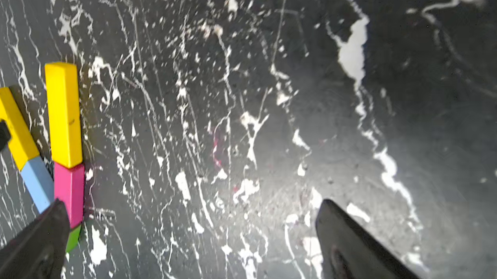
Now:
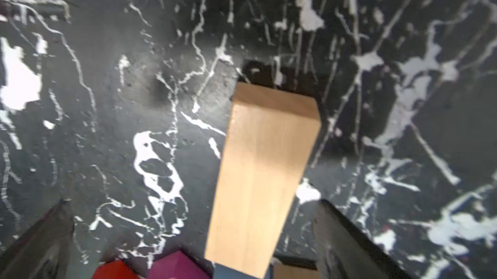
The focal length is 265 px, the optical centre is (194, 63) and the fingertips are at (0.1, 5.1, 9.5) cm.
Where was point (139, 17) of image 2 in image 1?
[140, 221]
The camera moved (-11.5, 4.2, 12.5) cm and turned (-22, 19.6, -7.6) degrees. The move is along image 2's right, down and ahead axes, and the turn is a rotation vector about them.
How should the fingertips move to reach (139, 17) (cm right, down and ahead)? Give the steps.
Same point in image 1: (140, 221)
Lens distortion: small
With the camera's turn undone = (140, 221) rotated by (22, -19.6, 7.6) degrees = (34, 102)
Disparity in x = 34 - 139 = -105 px
Pixels from centre = 34 - 194 = -160 px
Depth = (focal length * move right - pixels from centre * move ahead) / disparity = (265 * (-11.5) - (-160) * 12.5) / (-105) = (-3047.5 - (-2000)) / (-105) = -1047.5 / (-105) = 10.0 cm
Right of the camera = (x - centre x) * depth / focal length = (139 - 194) * 10.0 / 265 = -2.1 cm
Down from the camera = (y - centre y) * depth / focal length = (17 - 63) * 10.0 / 265 = -1.7 cm
Offset = (right, down, depth) - fingertips = (-2.1, -1.7, 10.0) - (0.1, 5.1, 9.5) = (-2.2, -6.8, 0.5) cm
Between the fingers? no
